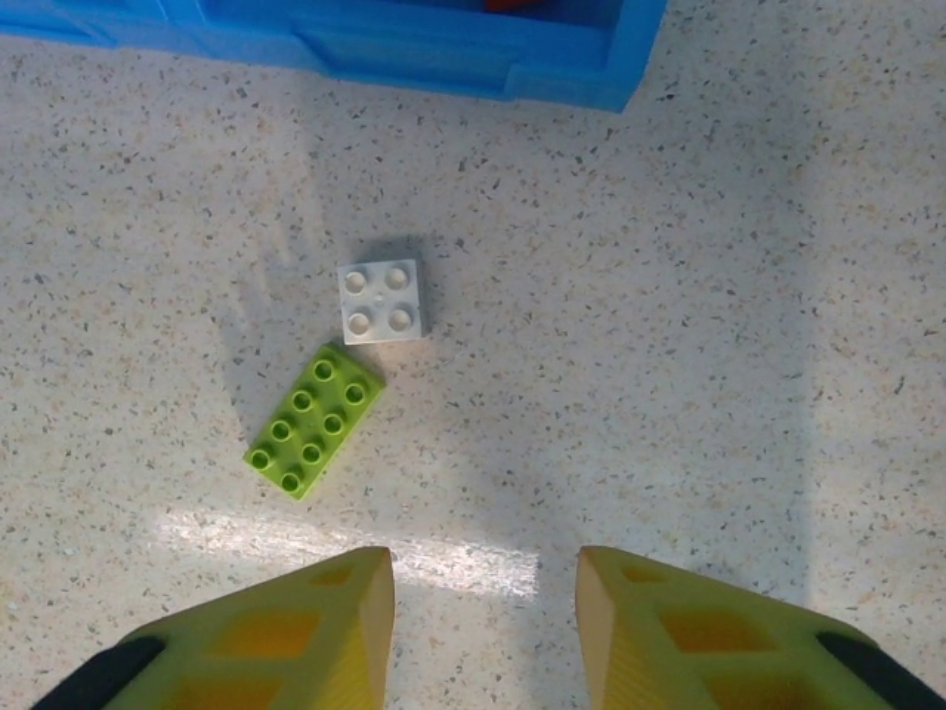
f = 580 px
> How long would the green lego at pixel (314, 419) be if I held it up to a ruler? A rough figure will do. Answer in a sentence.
It's 6 centimeters long.
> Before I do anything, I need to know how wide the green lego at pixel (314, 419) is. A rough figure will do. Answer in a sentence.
It's about 3 centimeters across.
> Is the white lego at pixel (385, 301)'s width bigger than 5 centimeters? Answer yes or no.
No
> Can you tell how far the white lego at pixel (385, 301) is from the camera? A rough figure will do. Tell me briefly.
Roughly 23 centimeters from the viewpoint.
